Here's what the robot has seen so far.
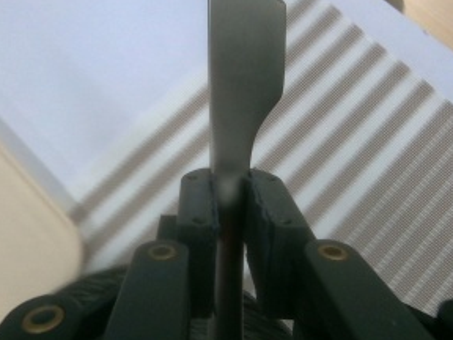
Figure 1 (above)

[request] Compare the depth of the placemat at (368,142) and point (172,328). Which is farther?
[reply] The placemat at (368,142) lies farther out.
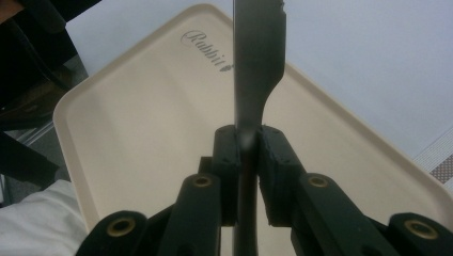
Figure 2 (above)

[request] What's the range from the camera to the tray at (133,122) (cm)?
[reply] The depth is 28.0 cm.
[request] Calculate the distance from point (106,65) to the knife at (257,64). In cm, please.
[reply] Approximately 30.3 cm.
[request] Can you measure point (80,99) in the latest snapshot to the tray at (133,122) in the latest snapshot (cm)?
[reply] It's about 9.9 cm.
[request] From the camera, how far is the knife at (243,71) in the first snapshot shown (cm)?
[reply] The depth is 7.8 cm.
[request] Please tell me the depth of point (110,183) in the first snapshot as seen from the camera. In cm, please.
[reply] The camera is 23.3 cm from point (110,183) in the first snapshot.
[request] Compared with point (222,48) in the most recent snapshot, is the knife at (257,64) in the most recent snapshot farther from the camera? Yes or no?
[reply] no
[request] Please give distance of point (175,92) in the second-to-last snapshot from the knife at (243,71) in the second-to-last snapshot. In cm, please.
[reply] About 18.5 cm.
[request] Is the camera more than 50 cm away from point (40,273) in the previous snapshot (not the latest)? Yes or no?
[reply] no
